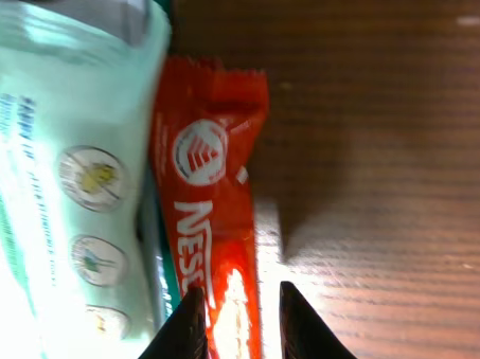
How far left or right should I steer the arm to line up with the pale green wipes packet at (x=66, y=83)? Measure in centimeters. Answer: 3.7 cm to the left
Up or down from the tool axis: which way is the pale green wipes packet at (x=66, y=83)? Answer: up
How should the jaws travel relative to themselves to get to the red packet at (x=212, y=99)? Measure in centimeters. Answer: 0.6 cm to the left / 5.5 cm up / 2.0 cm forward
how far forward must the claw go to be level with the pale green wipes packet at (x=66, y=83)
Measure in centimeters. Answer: 0.7 cm
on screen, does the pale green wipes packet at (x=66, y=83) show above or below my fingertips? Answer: above
